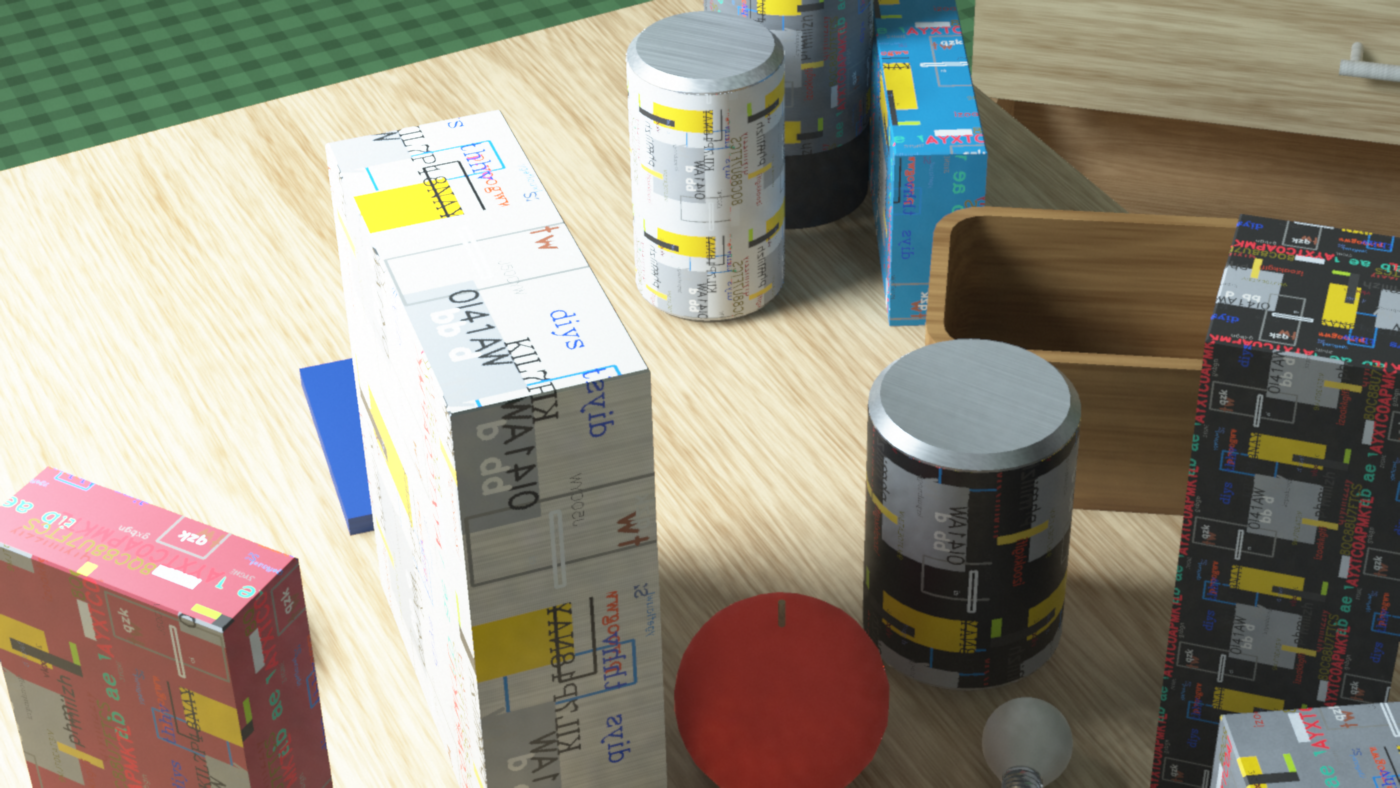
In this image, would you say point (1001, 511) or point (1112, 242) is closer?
point (1001, 511)

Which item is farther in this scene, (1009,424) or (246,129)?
(246,129)

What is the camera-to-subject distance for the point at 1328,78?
1.732 meters

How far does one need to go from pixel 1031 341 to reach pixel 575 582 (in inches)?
13.84

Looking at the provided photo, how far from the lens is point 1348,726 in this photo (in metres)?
0.758

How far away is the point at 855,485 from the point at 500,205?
25.3 cm

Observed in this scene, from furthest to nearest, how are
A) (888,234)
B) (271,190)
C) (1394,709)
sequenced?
(271,190)
(888,234)
(1394,709)

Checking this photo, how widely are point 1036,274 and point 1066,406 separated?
19.0 cm

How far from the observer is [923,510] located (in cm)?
86.9

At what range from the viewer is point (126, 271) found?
3.762 ft

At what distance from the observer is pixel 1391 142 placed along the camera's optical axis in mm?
1748

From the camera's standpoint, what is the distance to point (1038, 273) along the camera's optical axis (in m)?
1.053

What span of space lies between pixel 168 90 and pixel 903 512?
1.757 metres

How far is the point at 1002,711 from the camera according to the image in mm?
869

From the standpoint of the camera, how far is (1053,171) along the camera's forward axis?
1.199m

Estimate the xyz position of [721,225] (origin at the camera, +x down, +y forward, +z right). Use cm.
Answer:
(-7.1, 107.1, 0.9)

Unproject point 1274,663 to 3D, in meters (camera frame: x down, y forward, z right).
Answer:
(0.088, 0.822, 0.187)
